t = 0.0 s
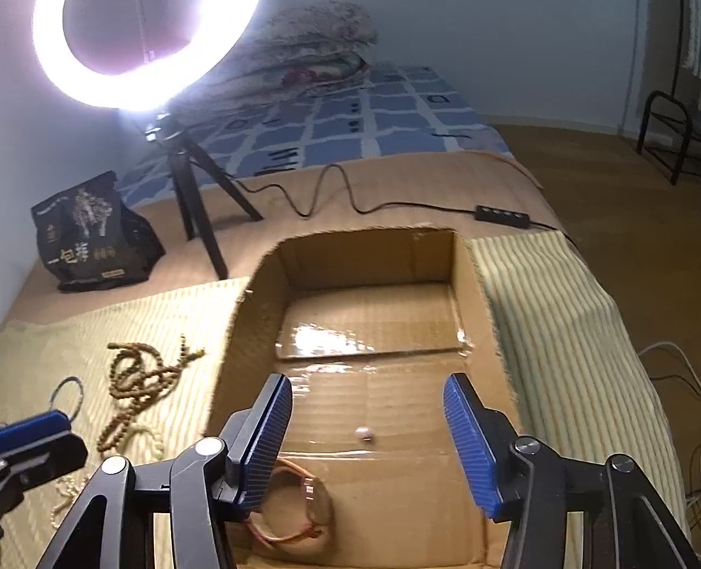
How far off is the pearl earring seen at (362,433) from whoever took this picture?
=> 22.4 cm.
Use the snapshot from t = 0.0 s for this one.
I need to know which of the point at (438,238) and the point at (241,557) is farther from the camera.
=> The point at (438,238).
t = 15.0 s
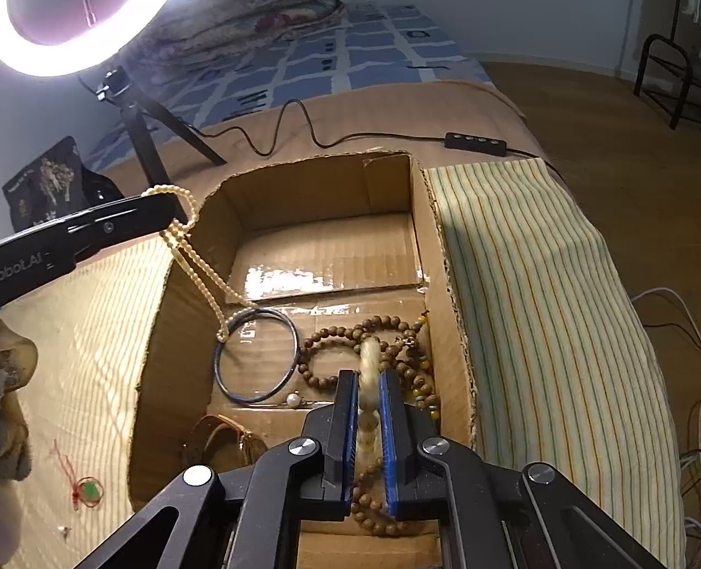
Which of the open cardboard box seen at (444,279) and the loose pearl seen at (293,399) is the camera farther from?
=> The loose pearl.
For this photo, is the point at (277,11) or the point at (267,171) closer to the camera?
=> The point at (267,171).
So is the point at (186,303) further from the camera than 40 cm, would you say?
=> No.
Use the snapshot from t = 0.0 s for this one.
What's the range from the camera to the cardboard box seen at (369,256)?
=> 30.2 cm.
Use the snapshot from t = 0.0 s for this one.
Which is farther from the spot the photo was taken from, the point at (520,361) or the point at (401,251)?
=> The point at (401,251).
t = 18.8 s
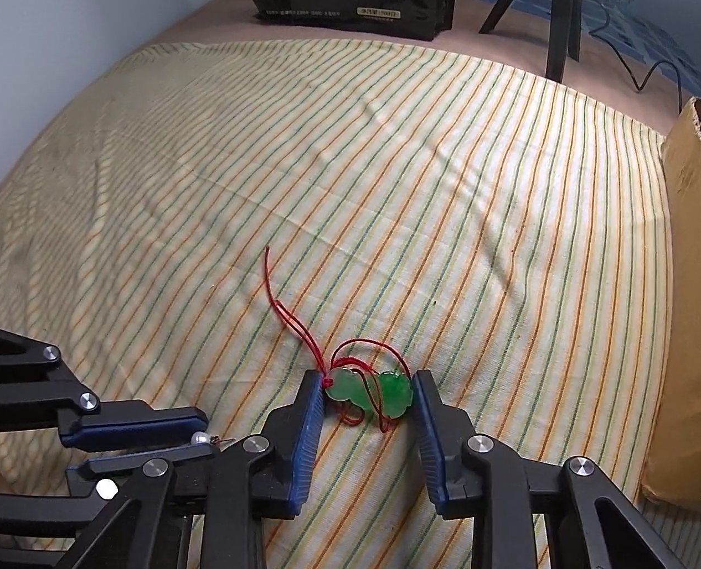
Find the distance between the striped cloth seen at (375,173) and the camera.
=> 16.7 cm.
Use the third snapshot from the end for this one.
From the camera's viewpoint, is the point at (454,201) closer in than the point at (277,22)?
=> Yes.
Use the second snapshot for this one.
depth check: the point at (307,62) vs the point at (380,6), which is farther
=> The point at (380,6).
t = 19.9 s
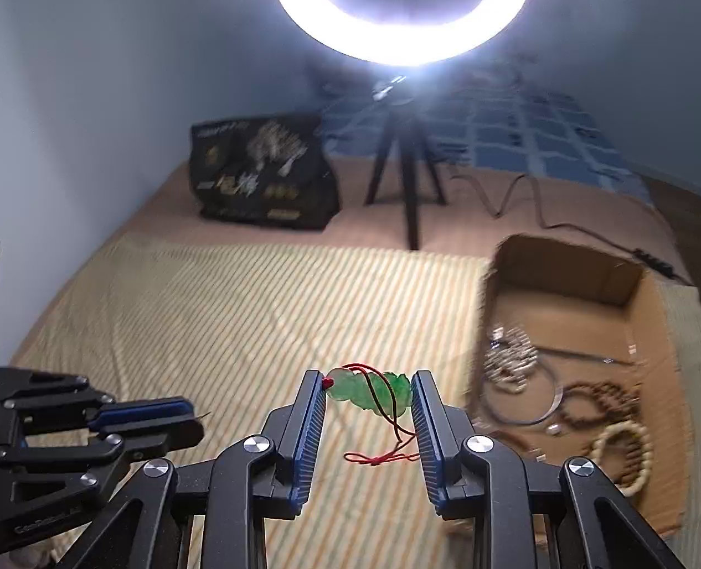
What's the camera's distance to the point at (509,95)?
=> 91.4 cm.
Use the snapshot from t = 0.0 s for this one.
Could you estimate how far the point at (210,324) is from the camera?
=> 32.8 cm.
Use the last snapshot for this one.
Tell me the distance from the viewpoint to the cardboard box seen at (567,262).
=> 28.7 cm.
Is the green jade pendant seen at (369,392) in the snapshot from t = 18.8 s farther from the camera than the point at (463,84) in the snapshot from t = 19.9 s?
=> No.
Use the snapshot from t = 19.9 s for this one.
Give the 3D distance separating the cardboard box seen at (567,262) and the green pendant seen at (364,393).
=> 27.6 cm.
